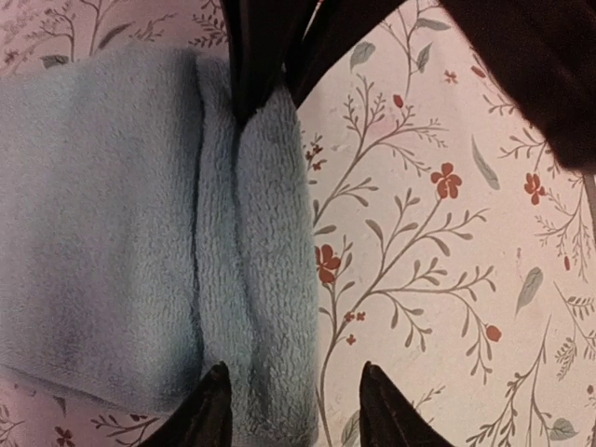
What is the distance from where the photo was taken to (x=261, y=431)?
0.299ft

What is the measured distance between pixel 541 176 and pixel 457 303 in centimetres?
9.8

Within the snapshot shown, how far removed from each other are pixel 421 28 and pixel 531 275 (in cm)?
16.2

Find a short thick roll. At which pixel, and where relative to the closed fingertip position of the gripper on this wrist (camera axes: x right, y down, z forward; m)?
(270, 278), offset (-0.008, -0.033, 0.002)

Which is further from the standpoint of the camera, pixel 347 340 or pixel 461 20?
pixel 461 20

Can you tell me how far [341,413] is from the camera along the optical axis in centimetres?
11.4

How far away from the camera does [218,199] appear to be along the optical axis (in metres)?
0.11

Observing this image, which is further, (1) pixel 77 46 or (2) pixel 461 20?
(2) pixel 461 20

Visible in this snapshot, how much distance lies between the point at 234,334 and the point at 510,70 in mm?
230

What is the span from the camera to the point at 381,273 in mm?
130

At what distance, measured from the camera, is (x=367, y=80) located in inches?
6.04

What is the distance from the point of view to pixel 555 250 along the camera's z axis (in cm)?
13.8

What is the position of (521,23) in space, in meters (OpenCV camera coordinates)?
(0.185, -0.159, 0.179)

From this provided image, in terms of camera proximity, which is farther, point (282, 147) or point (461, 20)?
point (461, 20)

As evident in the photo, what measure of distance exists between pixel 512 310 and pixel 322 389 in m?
0.10

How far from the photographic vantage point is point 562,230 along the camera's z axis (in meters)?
0.14

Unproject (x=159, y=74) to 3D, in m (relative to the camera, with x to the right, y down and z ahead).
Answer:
(-0.061, -0.065, 0.124)

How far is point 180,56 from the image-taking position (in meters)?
0.13
